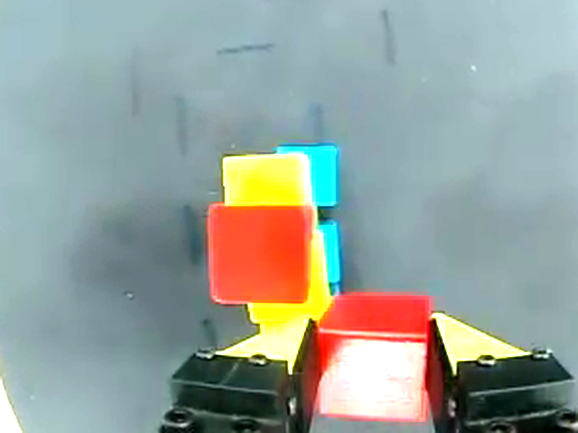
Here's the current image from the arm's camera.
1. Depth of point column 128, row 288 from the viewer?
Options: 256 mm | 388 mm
256 mm
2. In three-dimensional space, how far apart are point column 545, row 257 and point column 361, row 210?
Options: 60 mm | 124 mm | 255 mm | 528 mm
124 mm
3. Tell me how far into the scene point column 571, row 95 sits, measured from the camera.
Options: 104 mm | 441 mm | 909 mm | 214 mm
214 mm
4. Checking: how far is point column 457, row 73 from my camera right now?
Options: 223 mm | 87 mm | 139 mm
223 mm
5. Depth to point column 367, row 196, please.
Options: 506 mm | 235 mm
235 mm
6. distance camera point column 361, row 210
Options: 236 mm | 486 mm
236 mm
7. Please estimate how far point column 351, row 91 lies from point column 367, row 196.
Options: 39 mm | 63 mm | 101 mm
63 mm
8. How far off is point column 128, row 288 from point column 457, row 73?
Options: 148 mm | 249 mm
249 mm
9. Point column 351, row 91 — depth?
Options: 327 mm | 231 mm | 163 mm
231 mm
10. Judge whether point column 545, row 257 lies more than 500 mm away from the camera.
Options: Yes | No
No
